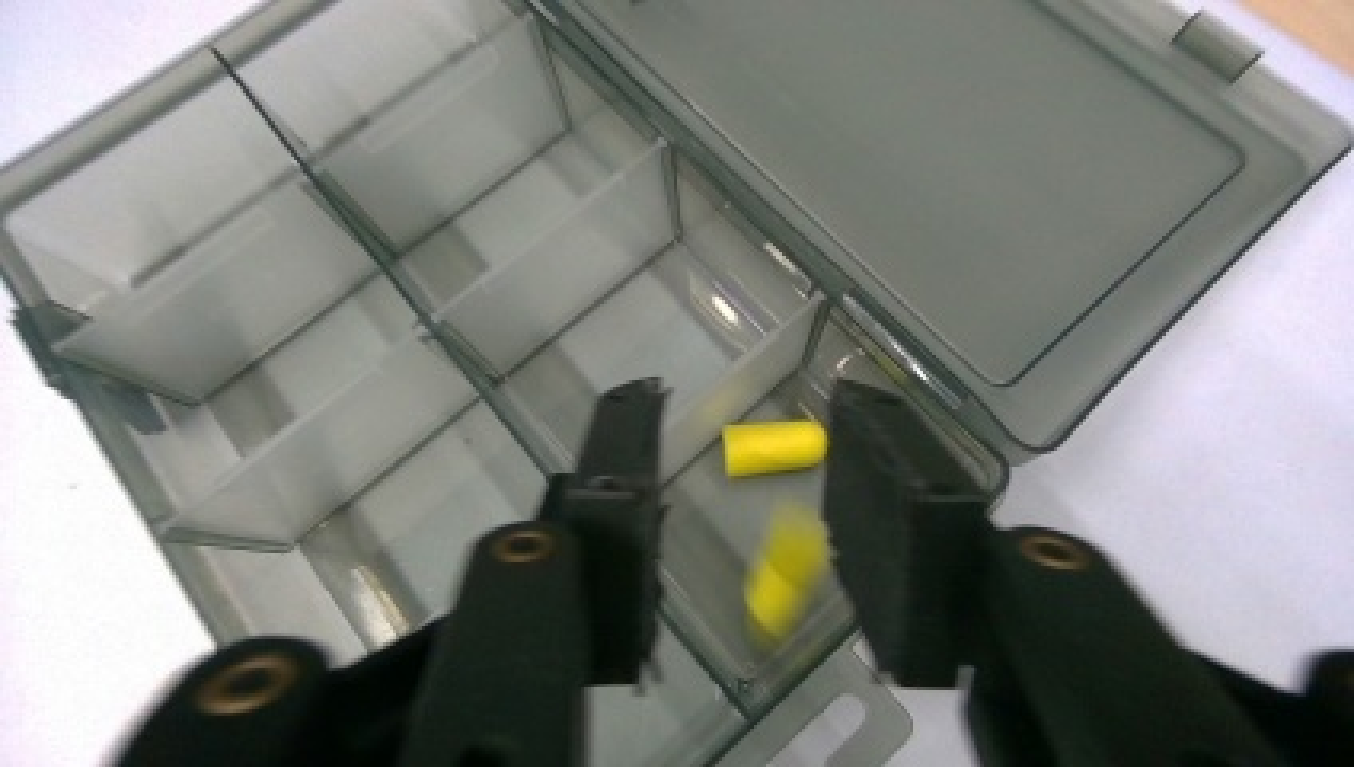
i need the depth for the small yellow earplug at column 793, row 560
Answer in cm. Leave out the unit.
15.7

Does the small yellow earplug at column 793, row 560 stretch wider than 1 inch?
no

